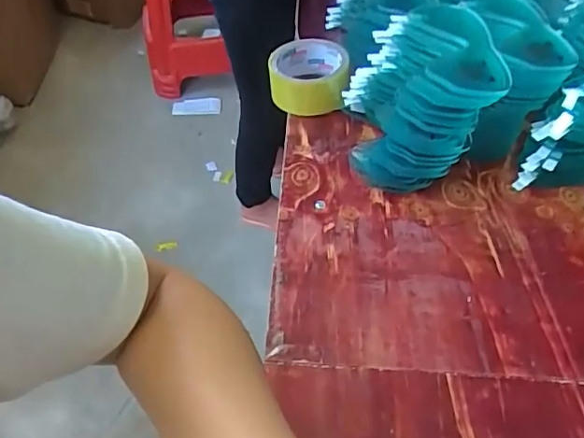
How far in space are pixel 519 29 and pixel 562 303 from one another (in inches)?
10.92

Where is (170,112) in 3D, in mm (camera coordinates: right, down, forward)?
(-390, -340, 1682)

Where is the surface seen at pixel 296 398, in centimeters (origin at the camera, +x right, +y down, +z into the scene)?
(0.4, 13.7, 39.2)

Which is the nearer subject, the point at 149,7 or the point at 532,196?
the point at 532,196

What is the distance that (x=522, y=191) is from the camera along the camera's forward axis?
1.775 ft

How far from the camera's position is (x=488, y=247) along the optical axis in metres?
0.490

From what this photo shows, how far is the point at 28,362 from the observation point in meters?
0.259

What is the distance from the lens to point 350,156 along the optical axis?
0.562m

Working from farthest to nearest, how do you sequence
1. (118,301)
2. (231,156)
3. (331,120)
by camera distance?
(231,156), (331,120), (118,301)

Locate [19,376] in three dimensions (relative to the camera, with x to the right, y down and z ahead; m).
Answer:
(-0.142, 0.082, 0.265)

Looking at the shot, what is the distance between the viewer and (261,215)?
1.341 m

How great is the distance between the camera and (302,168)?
21.76 inches

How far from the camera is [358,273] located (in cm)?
46.5

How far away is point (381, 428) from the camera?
374 mm

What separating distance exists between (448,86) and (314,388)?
0.929ft

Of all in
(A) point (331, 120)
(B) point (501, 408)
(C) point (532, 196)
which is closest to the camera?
(B) point (501, 408)

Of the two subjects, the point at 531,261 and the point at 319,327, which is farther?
the point at 531,261

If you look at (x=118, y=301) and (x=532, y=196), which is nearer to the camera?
(x=118, y=301)

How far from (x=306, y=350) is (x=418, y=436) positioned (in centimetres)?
10.4

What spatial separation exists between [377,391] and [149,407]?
0.178 metres

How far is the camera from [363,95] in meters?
0.589

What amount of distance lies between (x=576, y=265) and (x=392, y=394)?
0.733ft

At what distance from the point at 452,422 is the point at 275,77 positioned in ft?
1.330
